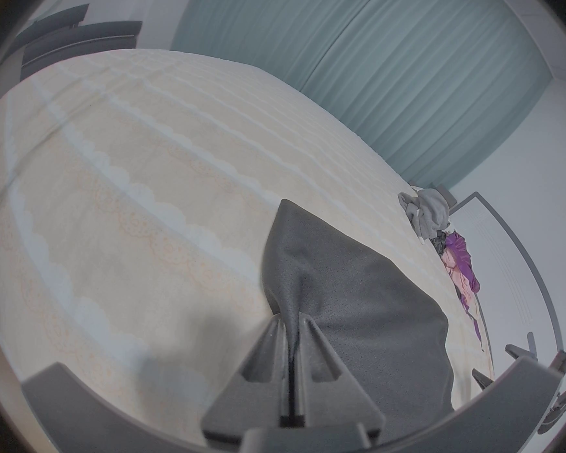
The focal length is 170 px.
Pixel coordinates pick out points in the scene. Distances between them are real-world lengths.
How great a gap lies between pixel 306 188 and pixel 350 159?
0.301m

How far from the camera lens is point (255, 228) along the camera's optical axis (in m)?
0.130

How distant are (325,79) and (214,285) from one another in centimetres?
163.6

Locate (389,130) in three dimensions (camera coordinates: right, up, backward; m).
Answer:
(0.910, 0.837, -1.177)

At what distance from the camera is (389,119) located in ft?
3.671

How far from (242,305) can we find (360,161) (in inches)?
21.98

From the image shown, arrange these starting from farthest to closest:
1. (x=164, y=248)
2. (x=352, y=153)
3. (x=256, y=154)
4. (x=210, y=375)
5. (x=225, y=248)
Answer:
(x=352, y=153) → (x=256, y=154) → (x=225, y=248) → (x=164, y=248) → (x=210, y=375)

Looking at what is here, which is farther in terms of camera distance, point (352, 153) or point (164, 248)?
point (352, 153)

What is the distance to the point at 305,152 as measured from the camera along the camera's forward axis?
28.0 centimetres

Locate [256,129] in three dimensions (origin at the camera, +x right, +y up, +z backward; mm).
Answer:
(-42, 147, -237)

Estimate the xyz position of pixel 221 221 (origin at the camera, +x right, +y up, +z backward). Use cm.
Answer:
(-4.5, 0.4, -11.8)

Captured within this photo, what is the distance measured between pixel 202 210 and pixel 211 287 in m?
0.056

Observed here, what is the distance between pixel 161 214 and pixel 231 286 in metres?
0.065

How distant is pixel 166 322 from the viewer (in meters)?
0.066

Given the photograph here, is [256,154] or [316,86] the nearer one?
[256,154]

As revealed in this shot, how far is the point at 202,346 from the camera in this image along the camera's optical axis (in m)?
0.069

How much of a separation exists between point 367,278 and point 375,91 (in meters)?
1.582

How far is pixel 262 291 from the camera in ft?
0.339

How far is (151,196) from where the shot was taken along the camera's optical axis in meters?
0.099

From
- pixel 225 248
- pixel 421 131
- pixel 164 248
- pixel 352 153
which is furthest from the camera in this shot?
pixel 421 131

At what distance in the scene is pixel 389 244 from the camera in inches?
9.76

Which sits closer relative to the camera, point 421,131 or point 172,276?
point 172,276

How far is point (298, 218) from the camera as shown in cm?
15.3
